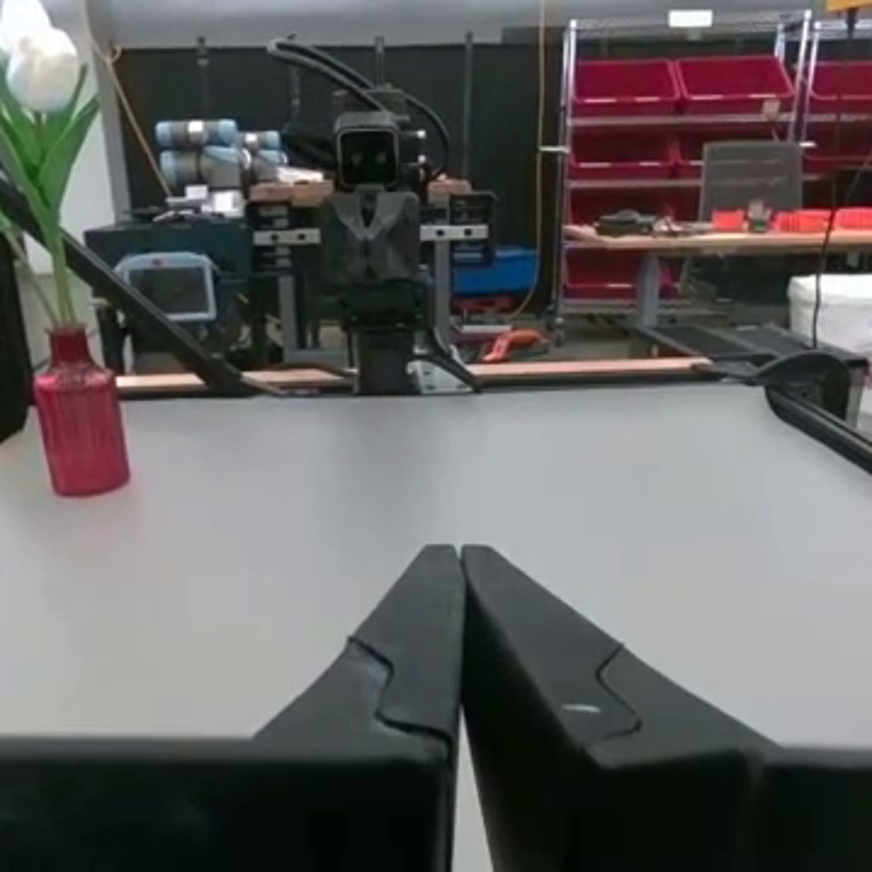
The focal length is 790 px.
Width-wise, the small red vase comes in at 6 centimetres.
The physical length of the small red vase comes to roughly 13 centimetres.
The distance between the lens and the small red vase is 57 centimetres.
